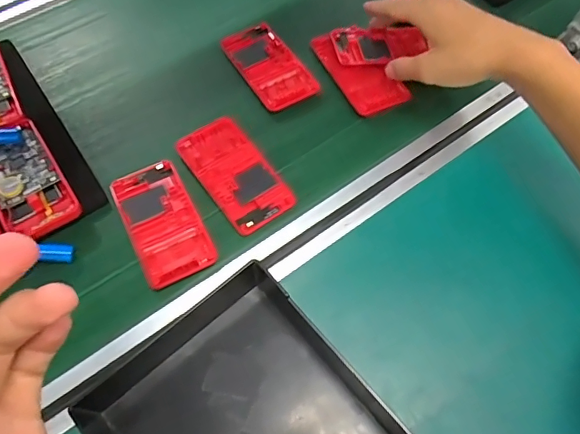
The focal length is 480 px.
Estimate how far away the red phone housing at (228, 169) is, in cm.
45.6
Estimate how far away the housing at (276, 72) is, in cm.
51.7
